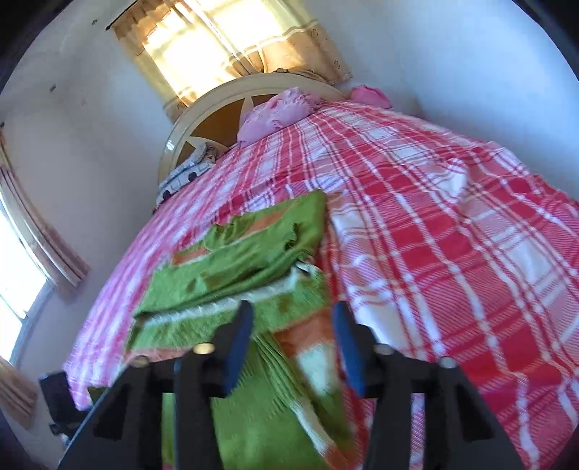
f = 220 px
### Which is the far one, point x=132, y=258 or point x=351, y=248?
point x=132, y=258

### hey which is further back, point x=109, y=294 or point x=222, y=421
point x=109, y=294

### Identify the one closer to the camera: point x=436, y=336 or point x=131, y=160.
point x=436, y=336

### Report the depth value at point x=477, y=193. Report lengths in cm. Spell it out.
twenty centimetres

